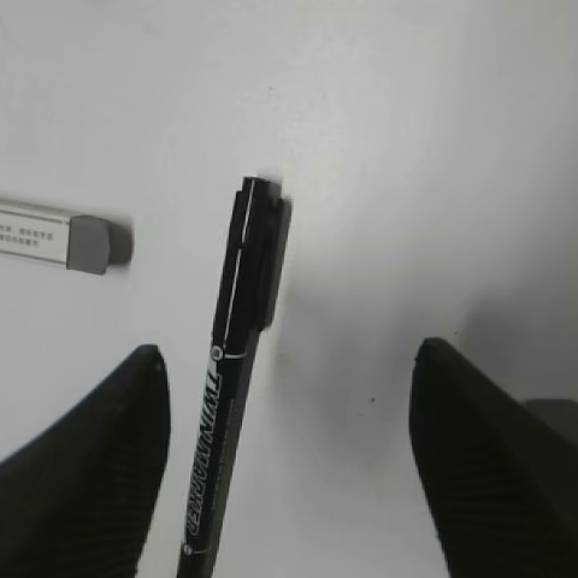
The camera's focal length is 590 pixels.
Q1. How big is the gap between the gripper tips and the eraser?
A1. ~95mm.

